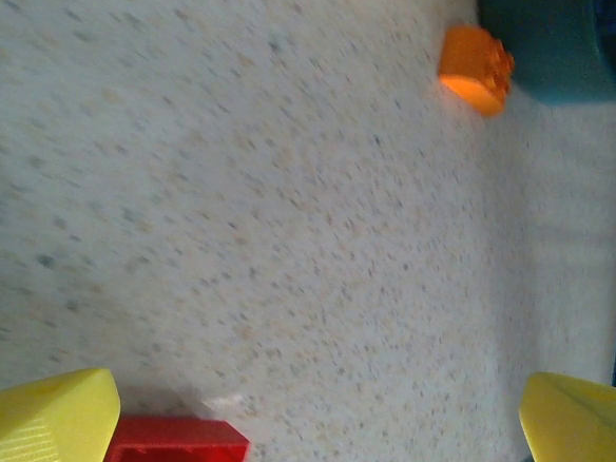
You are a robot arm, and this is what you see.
forward reach from fingertips to the red lego (centimeters):
1.6
sideways alignment to the red lego (centimeters):
left: 4.9
